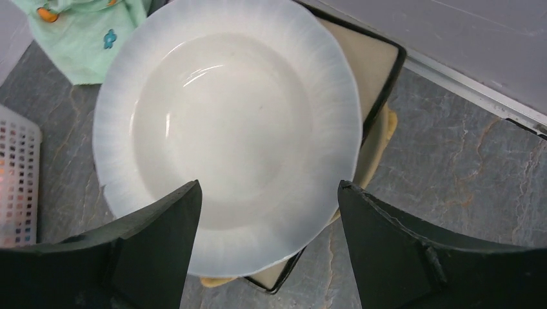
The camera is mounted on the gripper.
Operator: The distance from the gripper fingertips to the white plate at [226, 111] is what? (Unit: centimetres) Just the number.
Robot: 8.8
